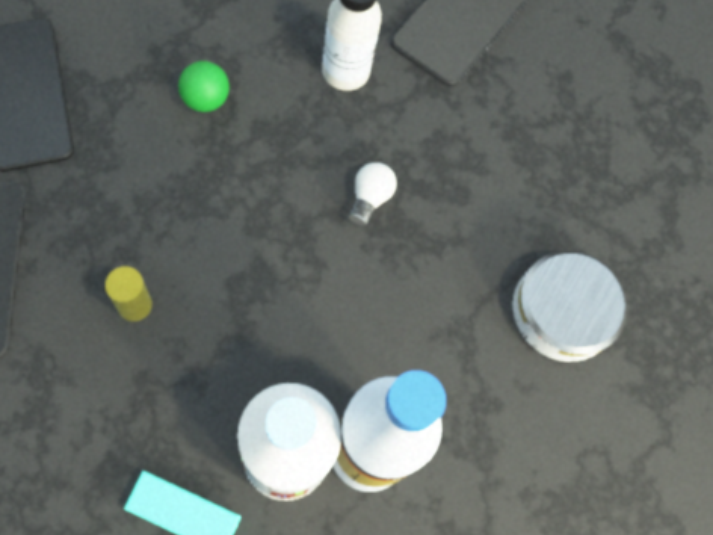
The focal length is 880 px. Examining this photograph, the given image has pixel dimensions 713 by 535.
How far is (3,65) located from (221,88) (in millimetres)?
195

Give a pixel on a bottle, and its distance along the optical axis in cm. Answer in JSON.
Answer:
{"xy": [352, 30], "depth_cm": 69.4}

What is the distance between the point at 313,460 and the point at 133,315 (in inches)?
8.40

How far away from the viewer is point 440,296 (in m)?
0.726

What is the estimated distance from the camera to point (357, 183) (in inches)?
28.64

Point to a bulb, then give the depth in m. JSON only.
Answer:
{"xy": [372, 191], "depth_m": 0.719}

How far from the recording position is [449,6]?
0.807 m

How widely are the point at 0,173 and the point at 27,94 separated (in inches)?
2.88

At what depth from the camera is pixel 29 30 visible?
75.8 centimetres

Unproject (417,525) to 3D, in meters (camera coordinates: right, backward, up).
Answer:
(0.046, -0.668, -0.193)

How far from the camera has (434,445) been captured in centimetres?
54.2

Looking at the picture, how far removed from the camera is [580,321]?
0.695 meters

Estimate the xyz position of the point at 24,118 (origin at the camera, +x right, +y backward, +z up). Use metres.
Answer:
(-0.282, -0.731, 0.127)

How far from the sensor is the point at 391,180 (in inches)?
28.52

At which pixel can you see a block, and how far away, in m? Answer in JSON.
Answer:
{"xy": [183, 513], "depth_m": 0.637}

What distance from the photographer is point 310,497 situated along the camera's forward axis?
66.7 cm
